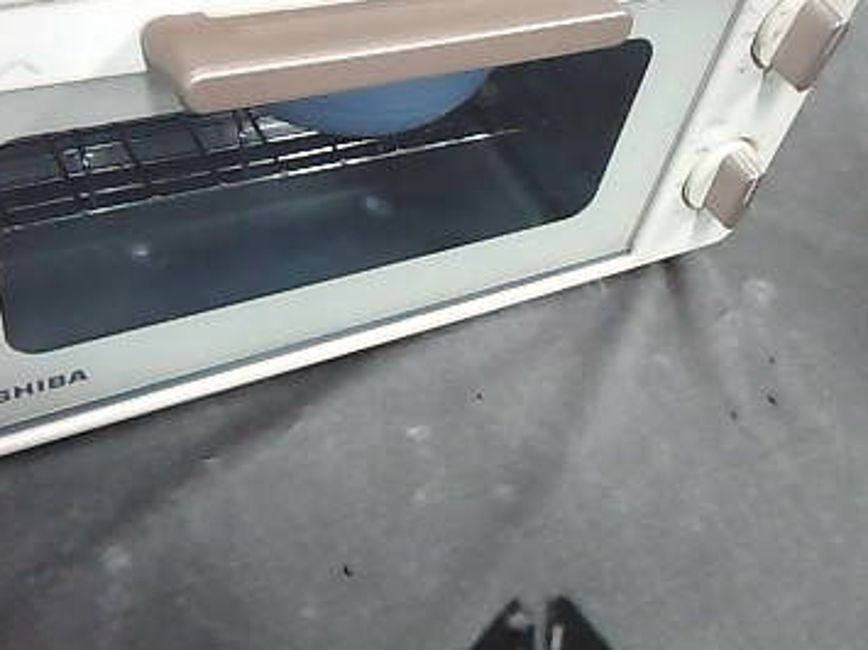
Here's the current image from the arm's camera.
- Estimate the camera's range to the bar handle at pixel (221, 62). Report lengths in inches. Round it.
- around 10 inches
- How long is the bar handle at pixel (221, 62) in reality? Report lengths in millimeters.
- around 137 millimeters
